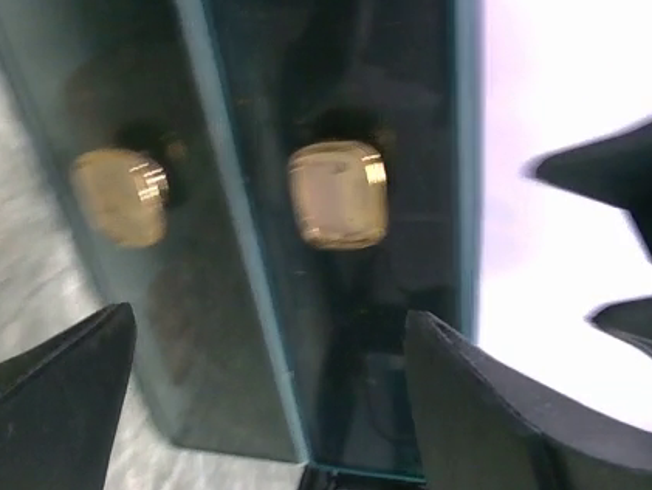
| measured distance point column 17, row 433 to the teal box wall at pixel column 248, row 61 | 14 centimetres |
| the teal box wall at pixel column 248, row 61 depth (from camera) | 19 centimetres |
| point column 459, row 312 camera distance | 23 centimetres |
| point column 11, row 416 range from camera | 8 centimetres |
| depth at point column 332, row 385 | 27 centimetres |
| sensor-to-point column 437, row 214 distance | 20 centimetres |
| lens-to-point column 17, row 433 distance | 8 centimetres |
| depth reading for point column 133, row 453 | 30 centimetres |
